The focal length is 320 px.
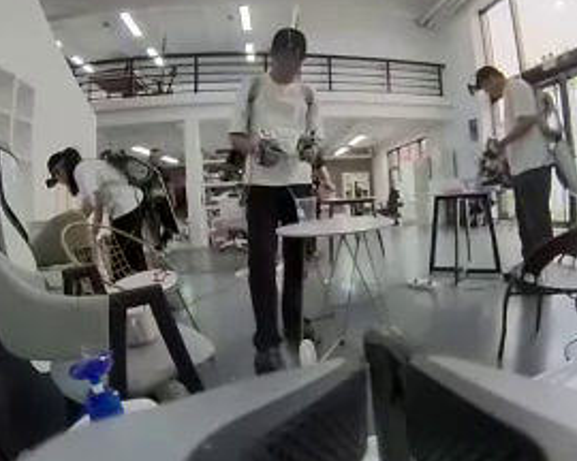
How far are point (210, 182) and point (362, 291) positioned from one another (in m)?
4.590

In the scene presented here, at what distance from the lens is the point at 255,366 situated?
149.4cm

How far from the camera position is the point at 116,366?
607mm

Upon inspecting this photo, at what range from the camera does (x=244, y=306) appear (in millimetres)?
2541

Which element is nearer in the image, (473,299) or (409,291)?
(473,299)

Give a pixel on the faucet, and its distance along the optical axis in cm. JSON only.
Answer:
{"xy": [387, 408], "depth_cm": 28.5}

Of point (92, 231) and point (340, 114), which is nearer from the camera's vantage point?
point (92, 231)

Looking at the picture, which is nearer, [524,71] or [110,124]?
[524,71]

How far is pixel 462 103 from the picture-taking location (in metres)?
5.607

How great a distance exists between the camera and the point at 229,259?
4.636 metres

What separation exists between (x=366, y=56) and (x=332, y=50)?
2.379 feet

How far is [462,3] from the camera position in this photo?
485.3 cm

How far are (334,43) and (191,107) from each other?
9.917ft

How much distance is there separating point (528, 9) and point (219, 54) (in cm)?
575.1

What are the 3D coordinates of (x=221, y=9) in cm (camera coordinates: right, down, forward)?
(-154.4, -430.7, 574.1)

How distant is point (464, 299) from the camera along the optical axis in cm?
200.8

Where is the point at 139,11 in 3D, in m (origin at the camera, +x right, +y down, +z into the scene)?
(-3.211, -4.238, 5.708)

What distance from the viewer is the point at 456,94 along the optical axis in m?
5.770
